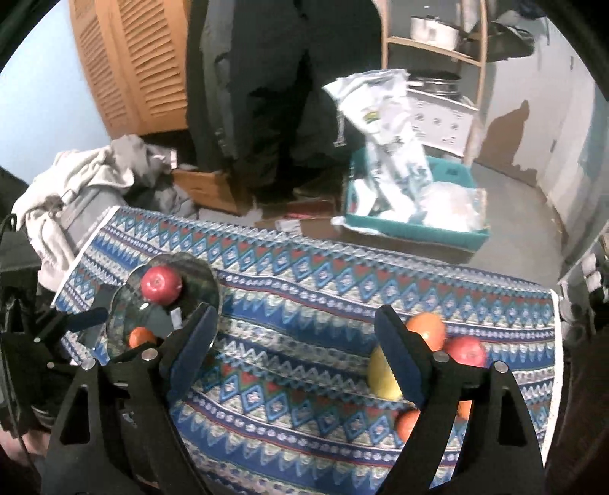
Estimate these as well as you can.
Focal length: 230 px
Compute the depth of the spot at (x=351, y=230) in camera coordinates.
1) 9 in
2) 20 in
2
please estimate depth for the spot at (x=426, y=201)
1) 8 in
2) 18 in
2
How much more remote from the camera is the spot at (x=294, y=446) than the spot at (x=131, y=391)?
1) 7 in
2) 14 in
1
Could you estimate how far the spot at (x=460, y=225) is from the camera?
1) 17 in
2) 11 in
1
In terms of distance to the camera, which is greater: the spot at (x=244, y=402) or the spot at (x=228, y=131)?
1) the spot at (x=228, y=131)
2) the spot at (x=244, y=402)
1
